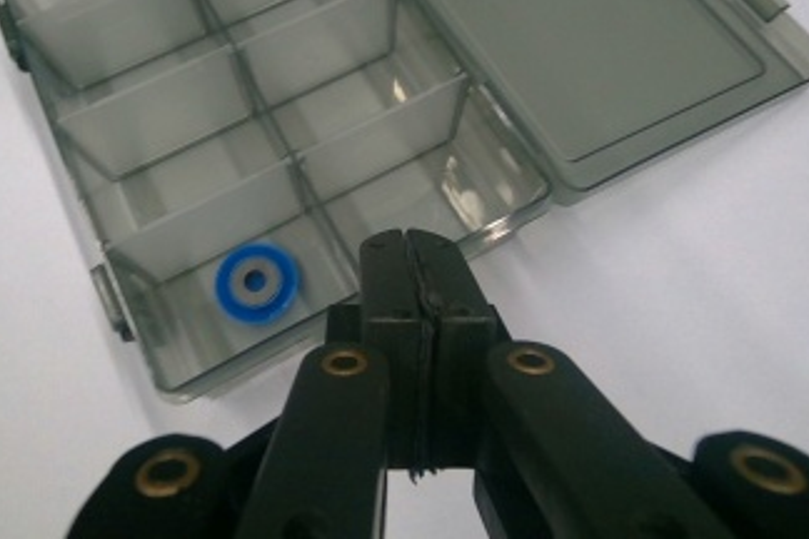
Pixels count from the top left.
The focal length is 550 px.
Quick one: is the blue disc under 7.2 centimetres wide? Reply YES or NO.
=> YES
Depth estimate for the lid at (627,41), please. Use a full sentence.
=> The lid at (627,41) has a depth from the camera of 22.9 centimetres.
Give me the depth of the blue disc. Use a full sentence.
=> From the look of it, the blue disc is 19.3 centimetres from the camera.
